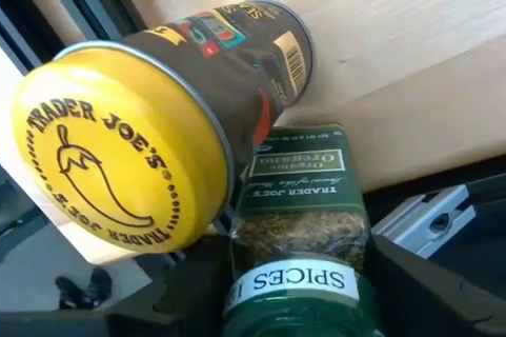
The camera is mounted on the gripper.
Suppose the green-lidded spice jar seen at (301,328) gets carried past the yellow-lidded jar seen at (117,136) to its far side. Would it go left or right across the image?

left

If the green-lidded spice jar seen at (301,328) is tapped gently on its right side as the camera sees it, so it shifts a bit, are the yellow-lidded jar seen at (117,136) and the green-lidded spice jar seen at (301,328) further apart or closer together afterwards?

closer together

